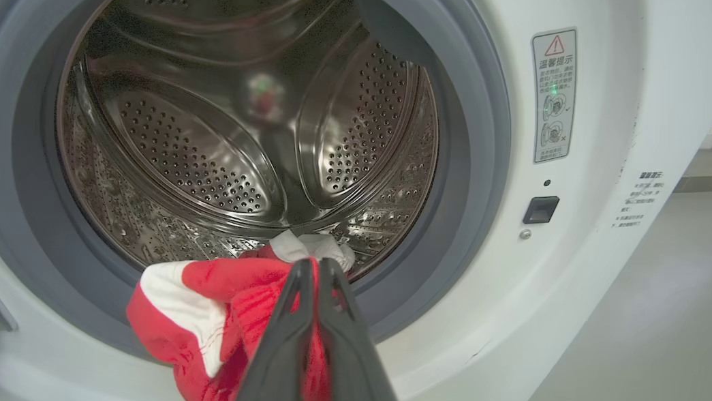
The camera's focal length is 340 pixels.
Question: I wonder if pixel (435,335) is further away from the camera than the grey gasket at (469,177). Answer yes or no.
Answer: Yes

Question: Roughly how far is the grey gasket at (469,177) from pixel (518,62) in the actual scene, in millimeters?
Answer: Roughly 72 mm

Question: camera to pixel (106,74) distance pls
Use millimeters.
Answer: Roughly 413 mm

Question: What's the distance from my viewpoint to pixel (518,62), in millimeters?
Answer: Roughly 189 mm

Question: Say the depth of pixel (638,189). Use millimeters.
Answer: Roughly 239 mm

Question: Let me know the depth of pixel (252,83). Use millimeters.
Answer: Roughly 489 mm

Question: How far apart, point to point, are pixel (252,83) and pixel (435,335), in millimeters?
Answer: Roughly 419 mm

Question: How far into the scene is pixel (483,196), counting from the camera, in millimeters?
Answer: Roughly 233 mm

